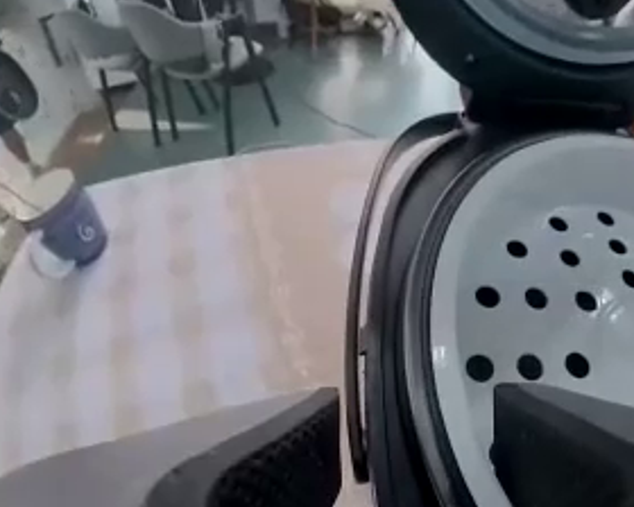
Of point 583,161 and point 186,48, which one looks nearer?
point 583,161

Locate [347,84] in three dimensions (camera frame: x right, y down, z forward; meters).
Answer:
(0.154, -1.045, 1.996)

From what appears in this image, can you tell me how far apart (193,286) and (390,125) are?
63.86 inches

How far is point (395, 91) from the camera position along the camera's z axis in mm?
1930

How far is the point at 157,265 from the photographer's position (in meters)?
0.375

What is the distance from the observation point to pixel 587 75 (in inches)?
5.07

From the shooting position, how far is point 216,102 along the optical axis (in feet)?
6.372

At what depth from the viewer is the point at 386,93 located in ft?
6.277

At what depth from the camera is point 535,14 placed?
113 millimetres

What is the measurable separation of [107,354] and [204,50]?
1256mm

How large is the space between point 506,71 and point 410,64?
96.06 inches

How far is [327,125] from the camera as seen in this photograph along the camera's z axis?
1749 mm

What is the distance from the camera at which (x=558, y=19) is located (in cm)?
11.4

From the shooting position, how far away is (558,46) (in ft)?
0.399

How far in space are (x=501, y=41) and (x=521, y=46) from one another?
0.012m

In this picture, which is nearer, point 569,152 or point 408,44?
point 569,152

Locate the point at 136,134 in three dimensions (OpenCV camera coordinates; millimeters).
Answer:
(-1040, -640, 1875)

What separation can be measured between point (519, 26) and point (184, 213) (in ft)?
1.281

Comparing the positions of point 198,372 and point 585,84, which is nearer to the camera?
point 585,84

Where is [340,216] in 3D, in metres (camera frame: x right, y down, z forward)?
(0.026, -0.042, 0.385)

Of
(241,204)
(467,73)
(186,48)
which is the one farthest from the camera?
(186,48)

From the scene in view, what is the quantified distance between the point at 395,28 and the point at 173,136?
1.721 meters

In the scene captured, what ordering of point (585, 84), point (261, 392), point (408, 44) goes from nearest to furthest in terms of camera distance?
point (585, 84), point (261, 392), point (408, 44)
